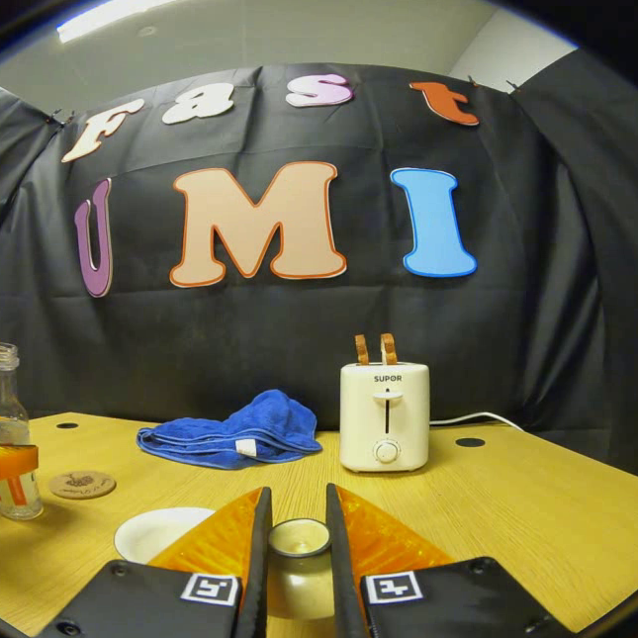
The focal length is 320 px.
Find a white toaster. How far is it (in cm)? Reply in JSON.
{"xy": [383, 387], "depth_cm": 42.8}
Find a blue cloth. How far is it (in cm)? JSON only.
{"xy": [273, 423], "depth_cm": 57.7}
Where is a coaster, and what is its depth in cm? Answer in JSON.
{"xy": [79, 486], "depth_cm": 30.4}
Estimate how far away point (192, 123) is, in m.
0.646
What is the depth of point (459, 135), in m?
0.604
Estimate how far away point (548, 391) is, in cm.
56.4
